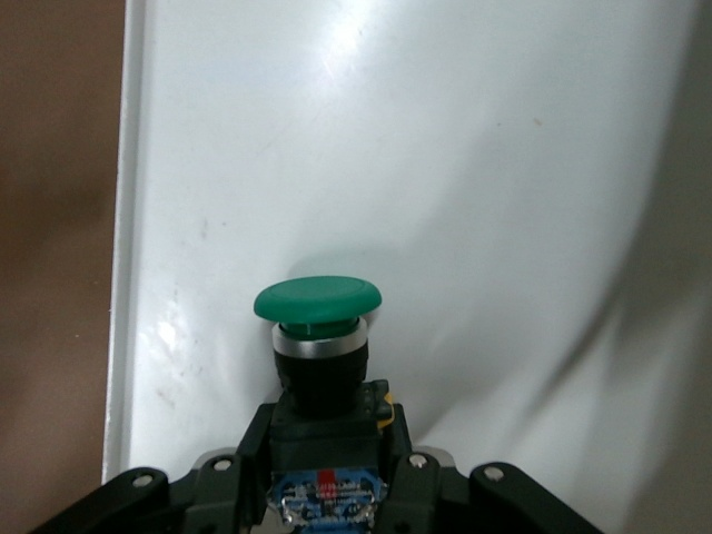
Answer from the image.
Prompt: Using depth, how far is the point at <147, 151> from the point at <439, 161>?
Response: Around 4.6 inches.

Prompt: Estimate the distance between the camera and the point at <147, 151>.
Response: I'd estimate 6.7 inches.

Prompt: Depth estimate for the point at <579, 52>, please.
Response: Roughly 6.5 inches.

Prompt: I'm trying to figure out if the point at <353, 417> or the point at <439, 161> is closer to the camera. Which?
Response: The point at <353, 417> is closer.

